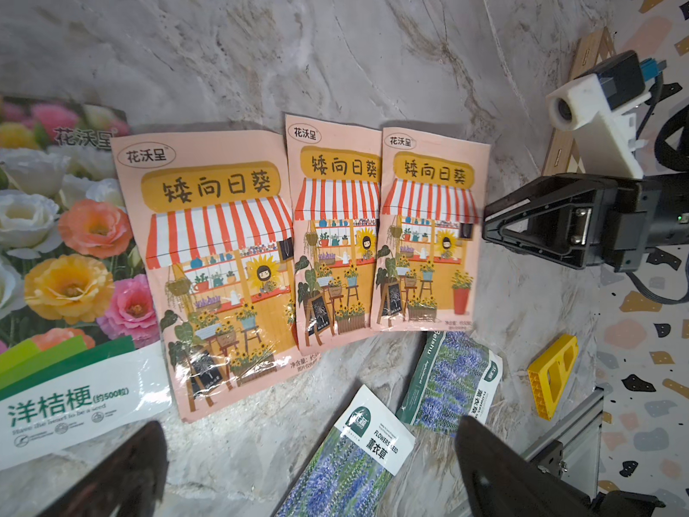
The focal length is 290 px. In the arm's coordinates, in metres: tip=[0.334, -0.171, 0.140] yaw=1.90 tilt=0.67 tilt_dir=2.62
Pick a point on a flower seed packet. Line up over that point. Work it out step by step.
Flower seed packet: pixel (203, 184)
Where the gripper would land: (221, 340)
Error right in the picture ≈ -0.010 m
Error up in the picture ≈ 0.098 m
Picture right, in the arm's axes = (cos(yaw), sin(yaw)) = (cos(1.90), sin(1.90)) = (-0.323, 0.946)
Picture up, in the arm's axes = (-sin(yaw), cos(yaw)) = (-0.946, -0.323)
Move = error right × picture right + error up × picture up = -0.010 × (-0.323, 0.946) + 0.098 × (-0.946, -0.323) = (-0.089, -0.041) m
Goal = tip + move = (0.334, -0.171) + (-0.089, -0.041) = (0.245, -0.212) m
Length of the move = √((-0.089)² + (-0.041)²) = 0.098 m
Already lined up (within 0.02 m)? 0.098 ≥ 0.02, so no
